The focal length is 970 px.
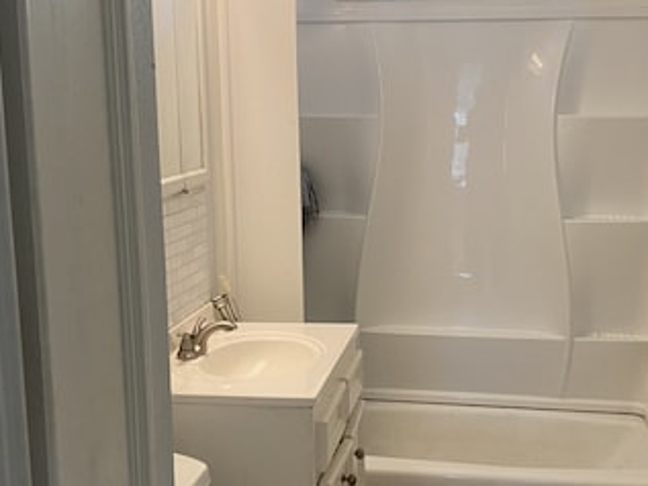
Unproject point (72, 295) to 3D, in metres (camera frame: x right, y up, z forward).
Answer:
(-0.23, -0.05, 0.87)

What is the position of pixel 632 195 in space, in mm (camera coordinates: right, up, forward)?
(1163, 179, 3643)

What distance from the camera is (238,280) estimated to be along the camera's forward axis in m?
2.99

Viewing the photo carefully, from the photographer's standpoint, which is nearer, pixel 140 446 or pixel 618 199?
pixel 140 446

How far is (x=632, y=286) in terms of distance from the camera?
3.63m

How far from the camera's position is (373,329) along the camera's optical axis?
12.4 feet

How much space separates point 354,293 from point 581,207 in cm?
94

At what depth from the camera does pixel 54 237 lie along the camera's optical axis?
2.72 feet

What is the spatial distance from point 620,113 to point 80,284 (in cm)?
308

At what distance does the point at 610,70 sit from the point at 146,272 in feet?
9.49

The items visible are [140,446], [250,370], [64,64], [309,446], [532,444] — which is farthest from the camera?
[532,444]

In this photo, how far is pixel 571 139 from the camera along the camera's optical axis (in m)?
3.66

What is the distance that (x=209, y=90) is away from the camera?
9.42 feet

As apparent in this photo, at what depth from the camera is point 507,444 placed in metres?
3.52

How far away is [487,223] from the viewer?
370 centimetres

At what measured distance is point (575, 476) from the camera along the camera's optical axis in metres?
2.94

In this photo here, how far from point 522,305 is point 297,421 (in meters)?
1.84

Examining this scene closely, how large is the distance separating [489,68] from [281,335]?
1.56 m

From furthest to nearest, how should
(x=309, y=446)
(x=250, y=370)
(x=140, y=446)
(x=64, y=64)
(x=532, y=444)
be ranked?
(x=532, y=444) → (x=250, y=370) → (x=309, y=446) → (x=140, y=446) → (x=64, y=64)

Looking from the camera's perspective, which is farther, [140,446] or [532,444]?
[532,444]

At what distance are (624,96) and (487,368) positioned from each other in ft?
3.75

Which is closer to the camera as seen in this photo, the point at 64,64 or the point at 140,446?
the point at 64,64

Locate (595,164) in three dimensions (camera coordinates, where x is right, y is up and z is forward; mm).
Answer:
(1027, 295, 3661)
